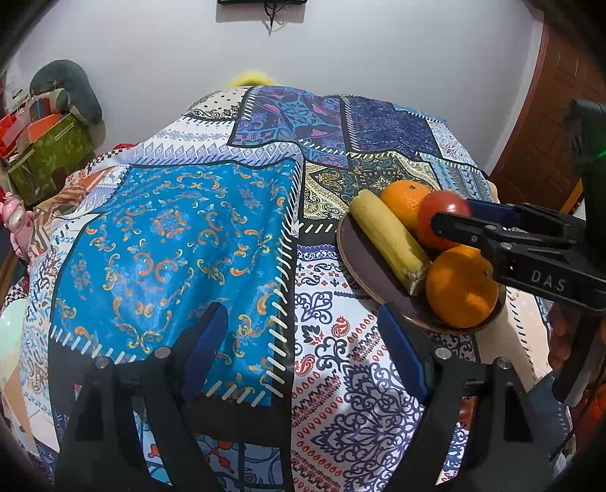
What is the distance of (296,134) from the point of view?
13.53 inches

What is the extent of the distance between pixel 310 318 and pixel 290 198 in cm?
12.5

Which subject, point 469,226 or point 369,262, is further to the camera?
point 369,262

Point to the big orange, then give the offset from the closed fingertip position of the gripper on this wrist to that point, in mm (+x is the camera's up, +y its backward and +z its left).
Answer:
(461,285), offset (7, 3, -106)

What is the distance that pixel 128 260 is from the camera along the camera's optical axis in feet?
0.476

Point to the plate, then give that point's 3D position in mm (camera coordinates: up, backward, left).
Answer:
[363,260], at (-15, -201, -53)

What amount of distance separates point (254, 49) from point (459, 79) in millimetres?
1295

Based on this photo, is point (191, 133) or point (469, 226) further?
point (191, 133)

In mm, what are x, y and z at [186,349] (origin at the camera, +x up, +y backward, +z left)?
(-39, -72, 43)

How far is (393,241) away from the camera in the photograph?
0.189 metres

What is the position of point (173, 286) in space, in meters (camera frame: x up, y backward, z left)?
(-0.031, -0.150, 0.095)

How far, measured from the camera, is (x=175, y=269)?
0.515ft

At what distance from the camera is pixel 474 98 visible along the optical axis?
110.0cm

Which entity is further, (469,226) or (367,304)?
(367,304)

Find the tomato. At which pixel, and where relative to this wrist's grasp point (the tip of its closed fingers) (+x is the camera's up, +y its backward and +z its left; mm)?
[435, 205], offset (66, -36, -108)

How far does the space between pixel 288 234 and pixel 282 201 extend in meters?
0.035

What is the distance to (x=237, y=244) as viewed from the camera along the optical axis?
0.672 ft

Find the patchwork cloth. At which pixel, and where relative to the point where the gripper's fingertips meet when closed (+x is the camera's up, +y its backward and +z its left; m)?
[177, 242], offset (0.036, -0.039, 0.101)

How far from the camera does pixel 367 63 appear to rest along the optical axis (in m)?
0.937

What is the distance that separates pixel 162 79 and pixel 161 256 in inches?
47.17

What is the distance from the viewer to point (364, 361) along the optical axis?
0.486 feet
